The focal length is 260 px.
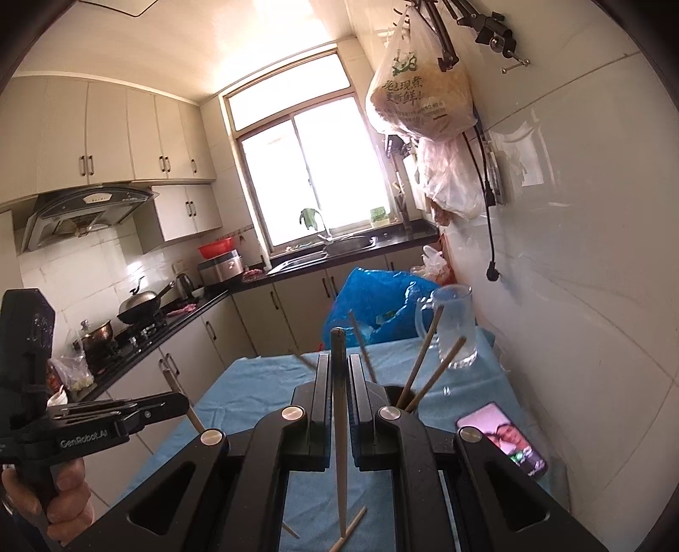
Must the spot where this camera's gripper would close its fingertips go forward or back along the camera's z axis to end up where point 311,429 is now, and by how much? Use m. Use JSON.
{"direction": "back", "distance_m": 0.056}

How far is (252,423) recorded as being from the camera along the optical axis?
0.470m

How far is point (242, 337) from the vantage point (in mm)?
1803

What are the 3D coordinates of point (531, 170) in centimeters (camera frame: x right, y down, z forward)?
(33.6, -21.1, 31.4)

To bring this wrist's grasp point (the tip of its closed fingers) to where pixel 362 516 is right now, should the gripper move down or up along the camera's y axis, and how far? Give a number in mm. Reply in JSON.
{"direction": "down", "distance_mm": 246}

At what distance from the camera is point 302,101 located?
1.795 meters

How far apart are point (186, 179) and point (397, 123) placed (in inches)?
72.26

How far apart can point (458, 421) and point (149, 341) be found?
4.353 feet

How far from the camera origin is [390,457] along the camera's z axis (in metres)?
0.066

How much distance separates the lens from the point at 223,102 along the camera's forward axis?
1810 mm

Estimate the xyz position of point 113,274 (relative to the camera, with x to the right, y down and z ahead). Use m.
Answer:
(-1.496, -0.129, 1.285)

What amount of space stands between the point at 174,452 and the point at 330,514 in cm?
37.0

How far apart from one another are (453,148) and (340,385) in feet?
2.232

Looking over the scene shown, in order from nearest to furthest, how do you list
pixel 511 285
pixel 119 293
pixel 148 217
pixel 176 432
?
1. pixel 176 432
2. pixel 511 285
3. pixel 119 293
4. pixel 148 217

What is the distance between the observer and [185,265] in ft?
6.600

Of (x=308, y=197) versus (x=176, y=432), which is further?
(x=308, y=197)

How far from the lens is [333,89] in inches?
67.62

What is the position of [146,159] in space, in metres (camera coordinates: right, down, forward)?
(-1.271, -0.905, 1.240)

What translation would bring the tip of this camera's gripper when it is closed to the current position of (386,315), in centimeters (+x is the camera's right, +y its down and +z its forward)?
(18.2, 3.8, 78.0)

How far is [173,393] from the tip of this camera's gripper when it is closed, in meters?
0.135

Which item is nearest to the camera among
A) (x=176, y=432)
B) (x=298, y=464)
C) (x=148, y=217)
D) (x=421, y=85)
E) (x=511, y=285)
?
(x=298, y=464)

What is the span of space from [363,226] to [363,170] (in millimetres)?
464

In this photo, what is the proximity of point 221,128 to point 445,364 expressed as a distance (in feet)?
8.404

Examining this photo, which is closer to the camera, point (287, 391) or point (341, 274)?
point (287, 391)

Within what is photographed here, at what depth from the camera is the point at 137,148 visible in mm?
1153

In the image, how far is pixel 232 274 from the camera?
68.60 inches

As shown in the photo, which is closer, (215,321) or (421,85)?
(421,85)
